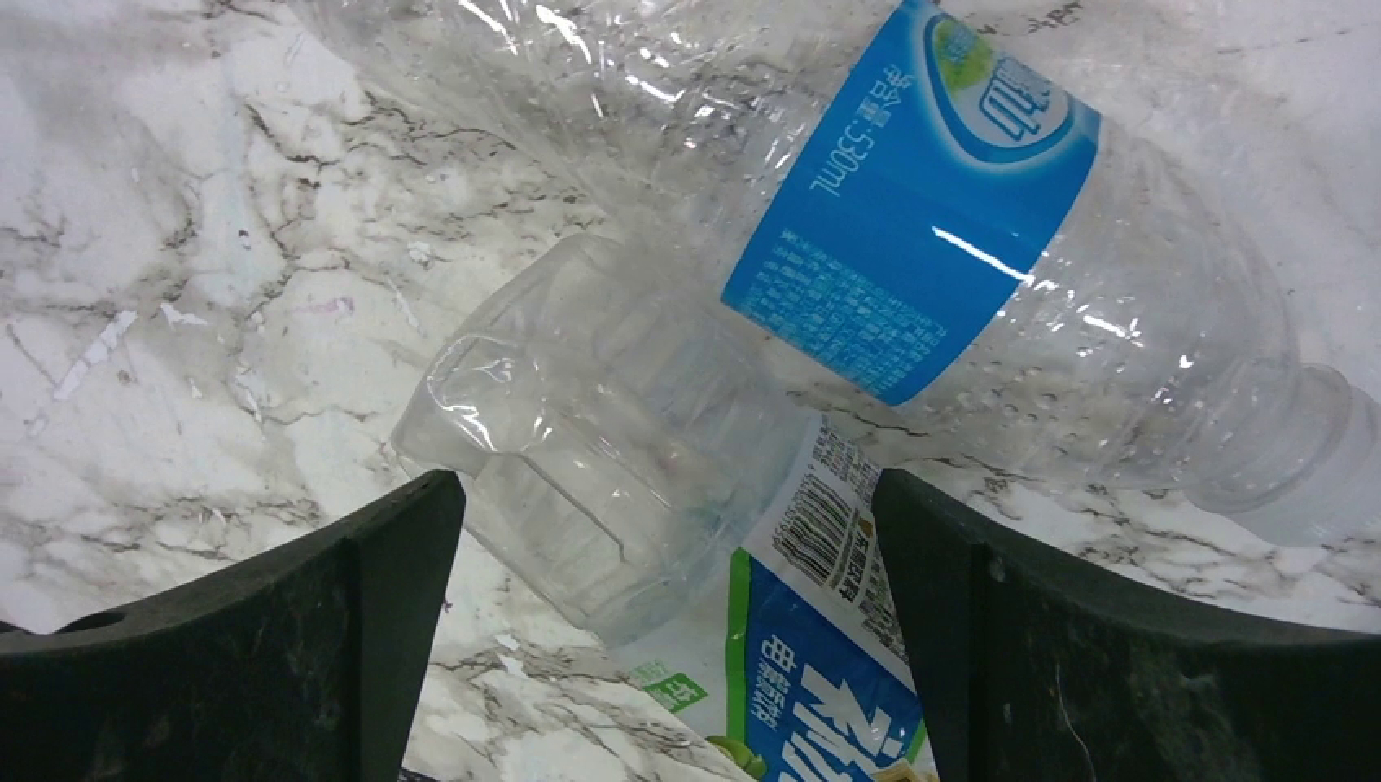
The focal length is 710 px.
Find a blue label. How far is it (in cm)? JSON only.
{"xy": [917, 210], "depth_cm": 10.4}
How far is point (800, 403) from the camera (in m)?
0.188
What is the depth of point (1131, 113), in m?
0.147
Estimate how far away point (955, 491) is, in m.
0.186
